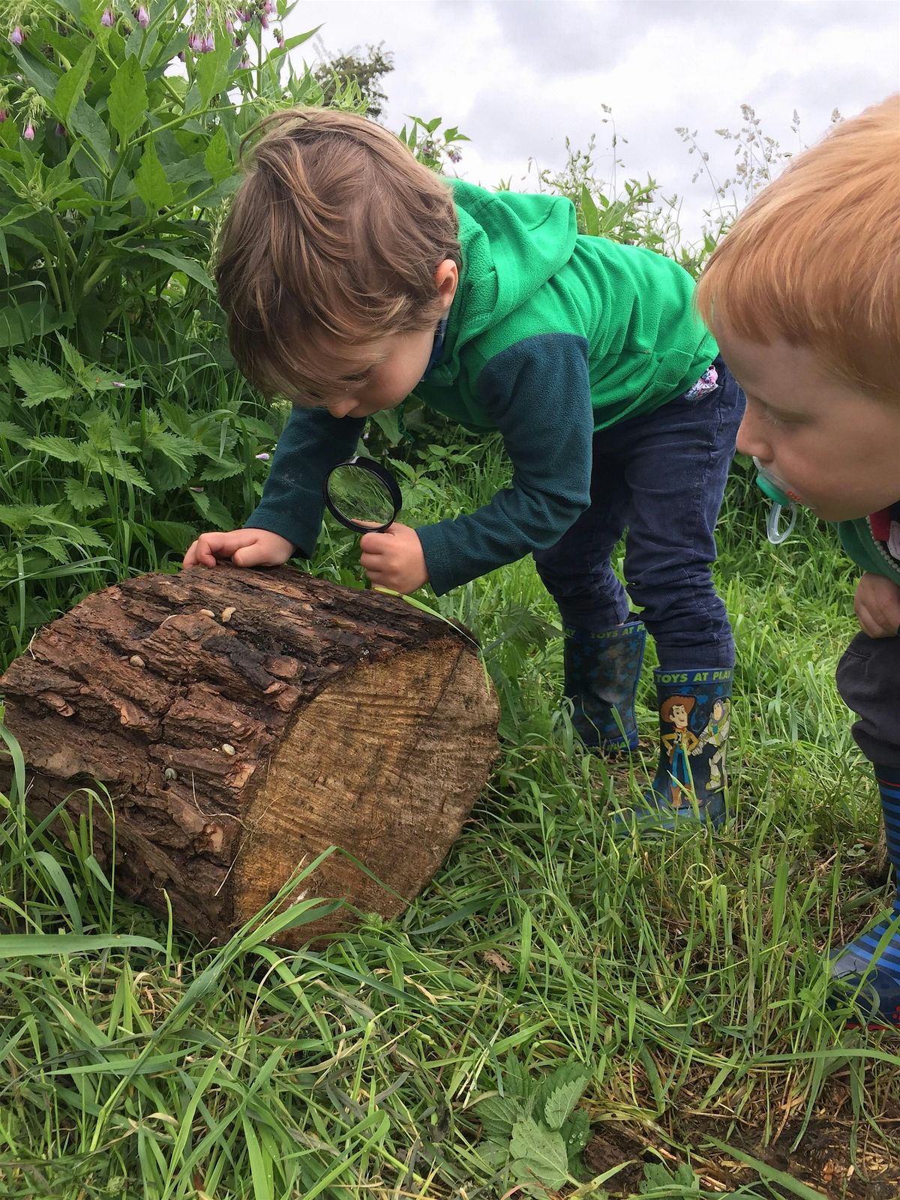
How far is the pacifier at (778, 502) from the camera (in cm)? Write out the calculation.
Edges: (757, 460), (774, 545)
Real size ≈ 5.3 cm
Size in pixels = √((774 - 757)² + (545 - 460)²) = 87 px
Focal length ≈ 1120 px
Depth = focal length · real size / size in pixels = 1120 · 5.3 / 87 = 68.2 cm
